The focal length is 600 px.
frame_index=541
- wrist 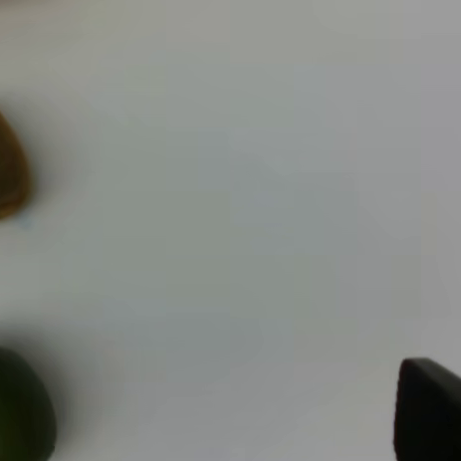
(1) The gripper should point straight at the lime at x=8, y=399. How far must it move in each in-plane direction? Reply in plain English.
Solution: Shift 7.1 centimetres left and 10.0 centimetres down.
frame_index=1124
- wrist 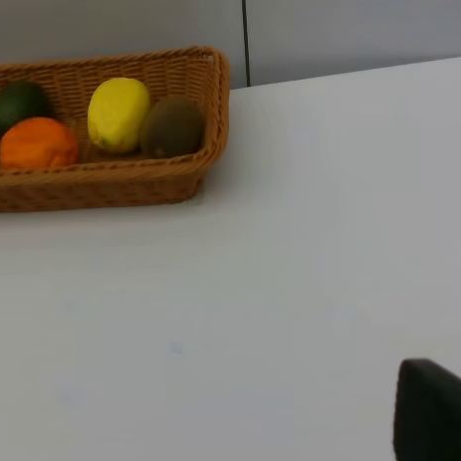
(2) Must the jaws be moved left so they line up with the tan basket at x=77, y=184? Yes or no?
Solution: yes
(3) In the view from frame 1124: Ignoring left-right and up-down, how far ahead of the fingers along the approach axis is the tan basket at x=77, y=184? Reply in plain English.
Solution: 38.1 centimetres.
